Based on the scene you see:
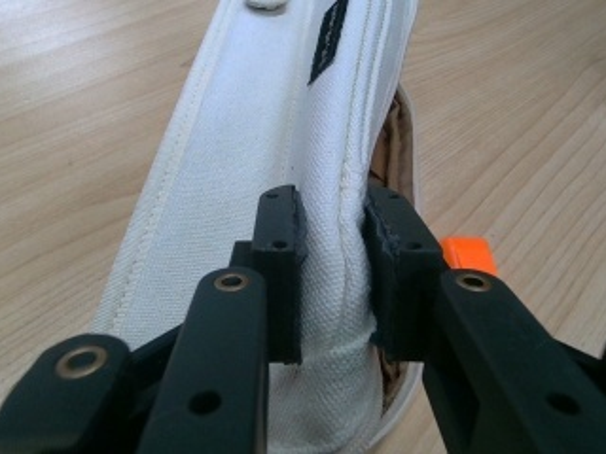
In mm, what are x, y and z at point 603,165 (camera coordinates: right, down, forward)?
(183, -38, 249)

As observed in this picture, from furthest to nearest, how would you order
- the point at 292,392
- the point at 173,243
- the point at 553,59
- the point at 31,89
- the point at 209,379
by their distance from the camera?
the point at 553,59
the point at 31,89
the point at 173,243
the point at 292,392
the point at 209,379

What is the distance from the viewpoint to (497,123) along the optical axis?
0.25 m

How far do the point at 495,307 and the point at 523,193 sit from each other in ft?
0.61

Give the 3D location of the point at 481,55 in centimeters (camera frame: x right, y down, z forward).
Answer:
(12.5, -12.0, 28.6)

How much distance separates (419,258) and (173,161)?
0.14m

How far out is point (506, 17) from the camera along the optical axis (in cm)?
31.6

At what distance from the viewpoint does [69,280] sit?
161 mm

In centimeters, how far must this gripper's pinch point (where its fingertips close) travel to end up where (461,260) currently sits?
9.0

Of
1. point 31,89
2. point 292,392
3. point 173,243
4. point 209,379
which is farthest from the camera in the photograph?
point 31,89

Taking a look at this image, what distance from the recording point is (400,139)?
22.2cm

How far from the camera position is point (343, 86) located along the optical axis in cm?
12.3

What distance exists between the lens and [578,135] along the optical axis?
0.851 feet

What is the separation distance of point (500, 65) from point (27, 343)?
31.4cm

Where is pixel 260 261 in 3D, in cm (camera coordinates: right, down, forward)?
(-0.8, 0.7, 8.1)

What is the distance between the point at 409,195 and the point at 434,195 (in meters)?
0.02

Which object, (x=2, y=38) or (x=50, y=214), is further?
(x=2, y=38)

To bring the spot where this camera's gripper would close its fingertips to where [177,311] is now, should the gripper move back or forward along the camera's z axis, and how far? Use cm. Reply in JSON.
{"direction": "forward", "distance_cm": 4.5}

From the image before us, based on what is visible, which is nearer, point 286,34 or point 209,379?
point 209,379

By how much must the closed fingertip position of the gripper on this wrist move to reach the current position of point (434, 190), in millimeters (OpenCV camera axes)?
(60, -27, 103)

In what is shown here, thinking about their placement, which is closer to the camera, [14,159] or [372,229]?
[372,229]

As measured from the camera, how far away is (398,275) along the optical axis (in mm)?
81

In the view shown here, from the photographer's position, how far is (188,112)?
20.7 centimetres

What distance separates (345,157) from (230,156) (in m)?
0.10

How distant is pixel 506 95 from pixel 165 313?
24.7cm

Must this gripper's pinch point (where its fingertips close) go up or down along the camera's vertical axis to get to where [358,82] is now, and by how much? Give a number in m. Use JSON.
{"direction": "up", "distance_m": 0.052}

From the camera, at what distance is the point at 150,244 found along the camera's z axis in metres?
0.17
